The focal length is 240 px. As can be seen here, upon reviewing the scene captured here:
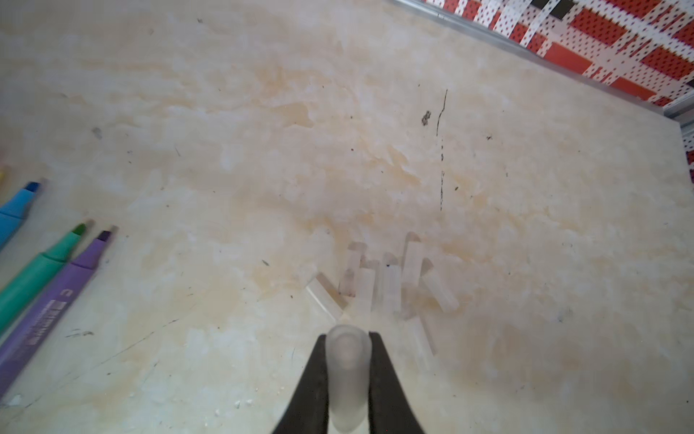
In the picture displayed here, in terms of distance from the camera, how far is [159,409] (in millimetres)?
169

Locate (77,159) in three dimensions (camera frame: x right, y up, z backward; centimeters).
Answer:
(-22.8, 4.2, -20.4)

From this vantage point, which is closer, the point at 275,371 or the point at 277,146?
the point at 275,371

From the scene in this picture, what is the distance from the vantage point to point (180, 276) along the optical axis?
193 mm

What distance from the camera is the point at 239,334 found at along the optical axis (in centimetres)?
18.9

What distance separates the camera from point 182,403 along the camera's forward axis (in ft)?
0.564

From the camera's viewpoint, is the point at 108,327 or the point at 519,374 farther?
the point at 519,374

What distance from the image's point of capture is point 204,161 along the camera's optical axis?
22.2cm

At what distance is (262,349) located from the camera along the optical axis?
0.621 feet

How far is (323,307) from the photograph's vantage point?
0.205 metres

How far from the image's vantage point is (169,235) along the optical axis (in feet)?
0.656

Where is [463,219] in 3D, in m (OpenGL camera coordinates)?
(0.118, -0.006, -0.252)

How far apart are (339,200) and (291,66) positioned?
6.05 inches

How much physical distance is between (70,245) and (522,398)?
38.4 centimetres

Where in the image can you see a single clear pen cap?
[347,379]

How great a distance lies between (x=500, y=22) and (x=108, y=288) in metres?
0.547

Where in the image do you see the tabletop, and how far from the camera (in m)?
(225, 112), 0.239 m

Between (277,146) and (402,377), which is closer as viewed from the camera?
(402,377)

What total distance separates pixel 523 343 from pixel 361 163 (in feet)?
0.727
